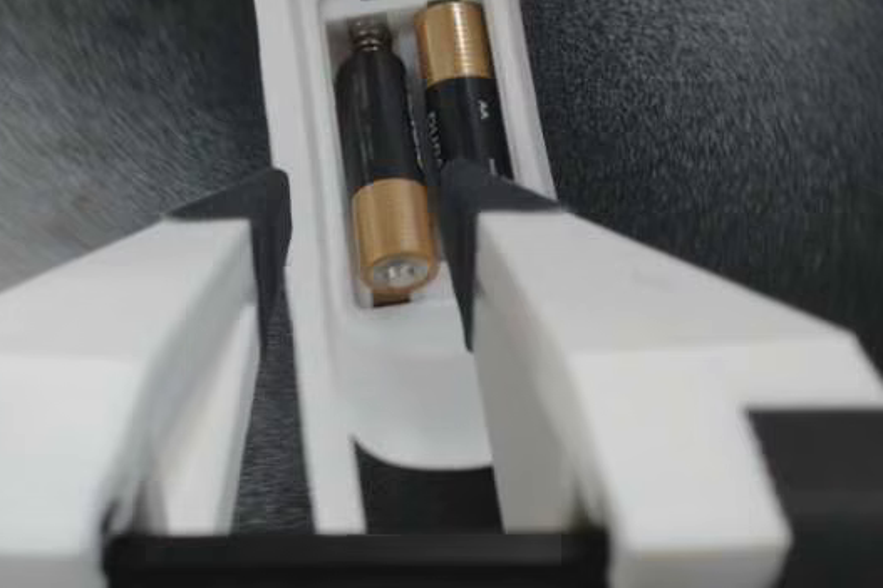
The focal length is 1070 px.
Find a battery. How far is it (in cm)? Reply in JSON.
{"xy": [386, 181], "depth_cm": 19.2}
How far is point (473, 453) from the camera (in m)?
0.193
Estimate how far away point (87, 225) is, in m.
0.225
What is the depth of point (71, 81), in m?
0.235
